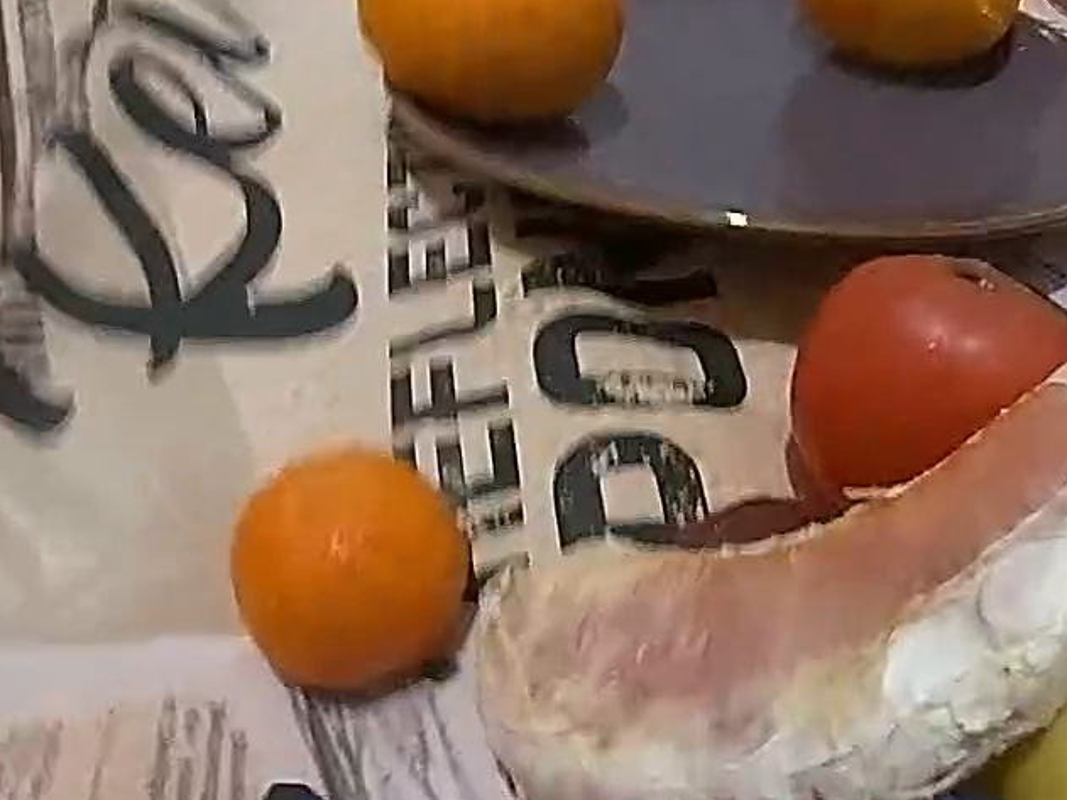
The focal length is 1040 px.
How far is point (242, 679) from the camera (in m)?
0.16
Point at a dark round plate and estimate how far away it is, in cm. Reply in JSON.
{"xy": [724, 117], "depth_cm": 25.2}
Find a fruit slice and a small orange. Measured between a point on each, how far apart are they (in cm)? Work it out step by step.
Fruit slice: at (800, 690), depth ≈ 12.1 cm
Small orange: at (349, 560), depth ≈ 14.9 cm
Gap in the image plane ≈ 6.3 cm
Depth gap = 14.9 − 12.1 = 2.8 cm
Total distance = √(gap in the image plane² + depth gap²) = √(6.3² + 2.8²) = 6.9 cm
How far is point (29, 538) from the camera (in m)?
0.17
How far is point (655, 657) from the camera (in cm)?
13.6
